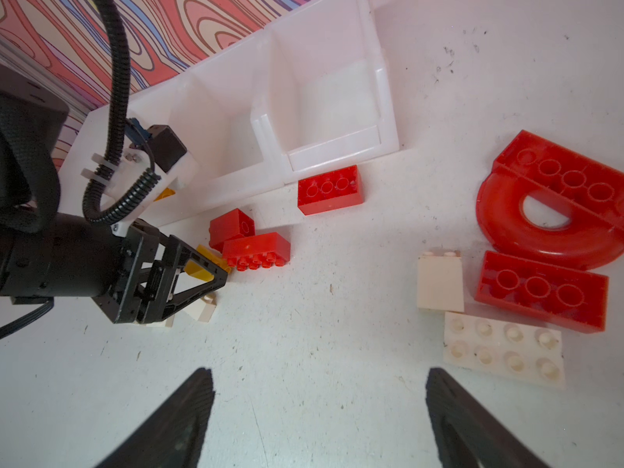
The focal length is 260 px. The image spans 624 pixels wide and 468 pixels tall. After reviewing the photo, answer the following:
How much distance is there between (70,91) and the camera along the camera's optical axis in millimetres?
665

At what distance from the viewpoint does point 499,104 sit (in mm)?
245

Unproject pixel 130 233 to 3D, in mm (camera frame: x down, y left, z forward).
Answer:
(0, 142, 208)

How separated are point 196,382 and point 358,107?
12.05 inches

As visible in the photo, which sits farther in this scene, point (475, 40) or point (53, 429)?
point (53, 429)

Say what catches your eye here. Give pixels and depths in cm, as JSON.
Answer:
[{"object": "red arch", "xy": [564, 218], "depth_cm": 19.2}, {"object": "white bricks", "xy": [502, 352], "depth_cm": 16.4}, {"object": "containers", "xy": [388, 102], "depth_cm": 22.7}]

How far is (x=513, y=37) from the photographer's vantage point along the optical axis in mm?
265

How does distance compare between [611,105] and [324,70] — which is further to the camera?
[324,70]

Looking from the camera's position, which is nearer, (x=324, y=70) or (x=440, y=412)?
(x=440, y=412)

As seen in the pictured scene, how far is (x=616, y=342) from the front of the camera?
0.522ft

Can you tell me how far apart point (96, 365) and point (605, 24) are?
0.64 m

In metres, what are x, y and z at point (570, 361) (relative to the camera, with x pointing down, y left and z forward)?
(0.076, -0.165, 0.164)

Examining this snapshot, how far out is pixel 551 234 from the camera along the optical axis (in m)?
0.18

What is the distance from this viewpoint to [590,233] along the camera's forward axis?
172 millimetres

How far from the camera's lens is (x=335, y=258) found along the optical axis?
0.26m

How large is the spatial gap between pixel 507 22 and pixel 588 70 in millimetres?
97

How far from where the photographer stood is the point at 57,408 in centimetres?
33.5

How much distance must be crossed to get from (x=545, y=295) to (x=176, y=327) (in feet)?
1.11
